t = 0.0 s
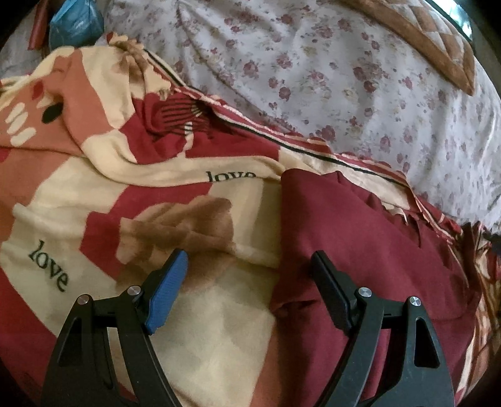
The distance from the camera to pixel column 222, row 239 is six inches.
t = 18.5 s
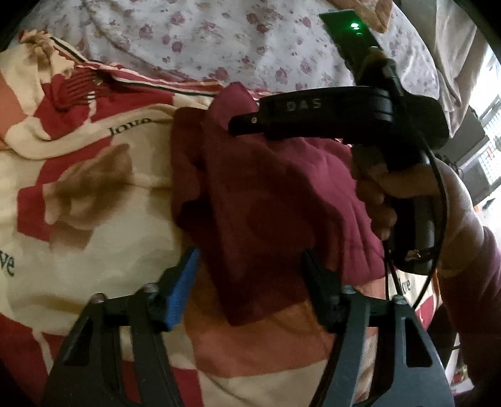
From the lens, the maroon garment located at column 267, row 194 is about six inches away.
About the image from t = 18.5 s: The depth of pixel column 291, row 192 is six inches.
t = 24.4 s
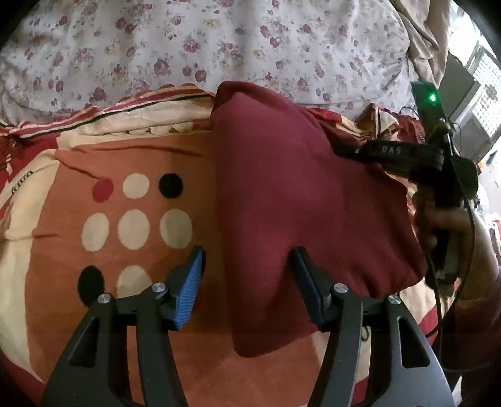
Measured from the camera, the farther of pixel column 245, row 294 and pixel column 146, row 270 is pixel column 146, row 270.
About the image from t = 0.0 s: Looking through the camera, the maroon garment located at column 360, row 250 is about five inches away.
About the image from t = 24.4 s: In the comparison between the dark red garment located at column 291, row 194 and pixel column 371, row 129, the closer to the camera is the dark red garment located at column 291, row 194.
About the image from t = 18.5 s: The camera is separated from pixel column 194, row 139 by six inches.
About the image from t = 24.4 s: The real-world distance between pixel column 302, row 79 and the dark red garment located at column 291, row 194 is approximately twelve inches.
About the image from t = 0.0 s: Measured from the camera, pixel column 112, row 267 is five inches away.
